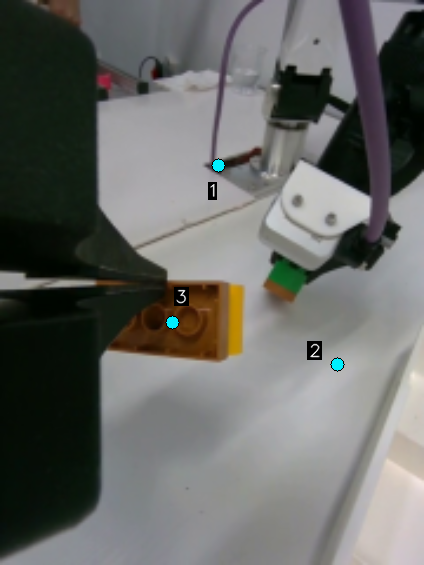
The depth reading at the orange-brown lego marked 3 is 143 mm.
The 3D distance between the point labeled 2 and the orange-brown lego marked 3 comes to 227 mm.
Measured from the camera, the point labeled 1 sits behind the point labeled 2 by 254 mm.
